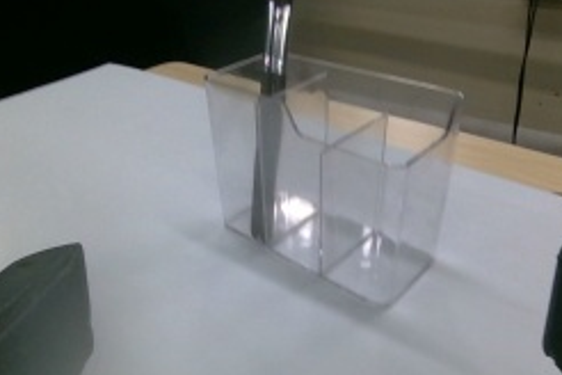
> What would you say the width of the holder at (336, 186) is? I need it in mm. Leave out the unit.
133
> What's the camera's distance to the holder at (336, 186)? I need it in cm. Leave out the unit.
24.1
